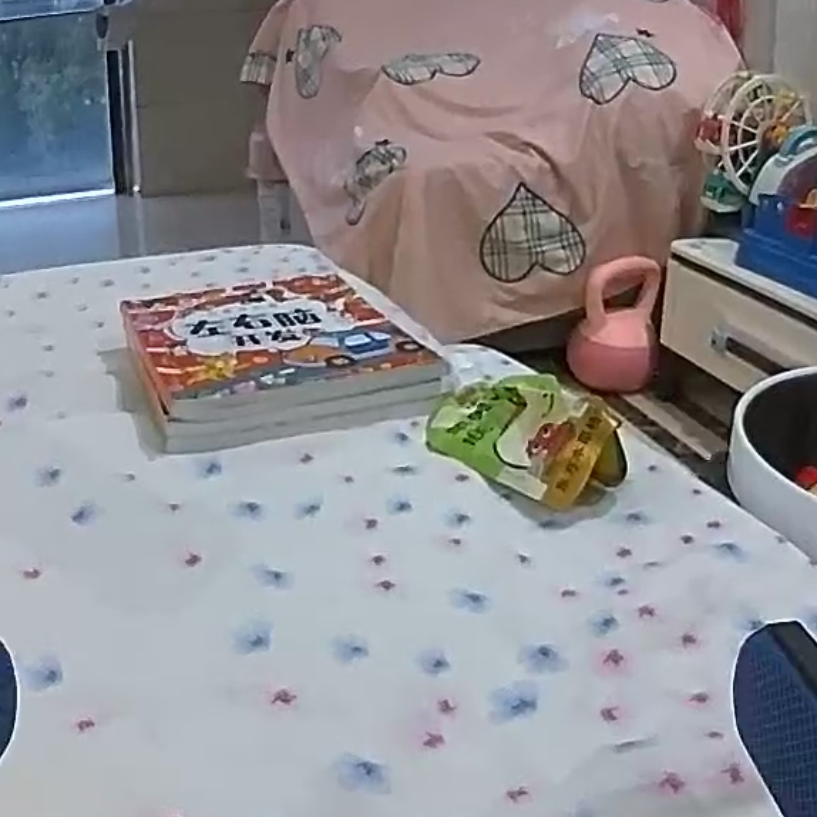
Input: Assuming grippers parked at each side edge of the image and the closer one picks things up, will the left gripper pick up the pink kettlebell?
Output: no
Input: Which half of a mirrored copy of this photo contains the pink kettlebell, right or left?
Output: left
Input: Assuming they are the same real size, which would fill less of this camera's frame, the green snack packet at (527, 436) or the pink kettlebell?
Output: the pink kettlebell
